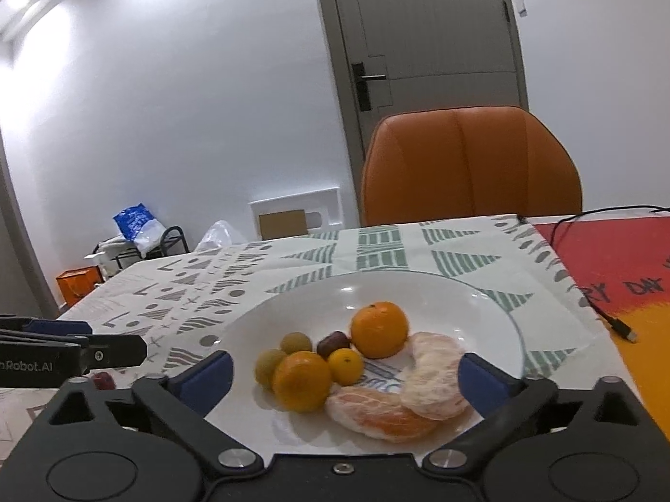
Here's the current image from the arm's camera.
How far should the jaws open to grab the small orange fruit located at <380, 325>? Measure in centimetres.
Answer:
Something like 4.1 centimetres.
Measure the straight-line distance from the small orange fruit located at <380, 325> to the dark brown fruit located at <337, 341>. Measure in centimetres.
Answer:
About 3.2 centimetres.
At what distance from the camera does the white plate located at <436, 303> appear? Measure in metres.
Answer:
That's 0.264 metres.
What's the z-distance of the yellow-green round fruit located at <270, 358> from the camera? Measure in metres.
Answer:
I'd say 0.238 metres.
